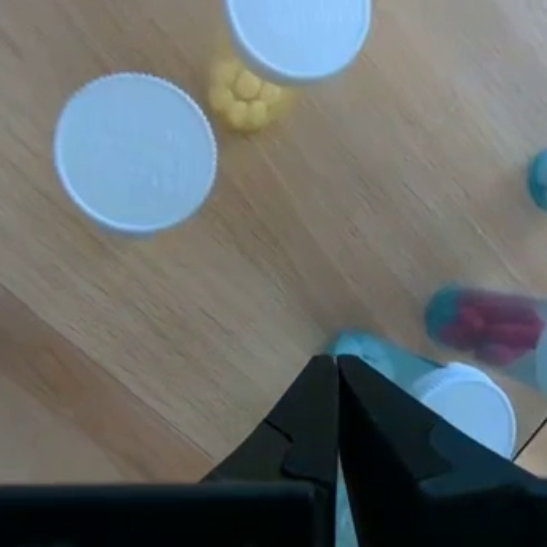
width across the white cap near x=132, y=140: 0.026m.
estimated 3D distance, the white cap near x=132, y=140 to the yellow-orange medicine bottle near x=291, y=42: 0.032m.
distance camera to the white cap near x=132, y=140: 0.084m.
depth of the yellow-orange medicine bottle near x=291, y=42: 0.089m.
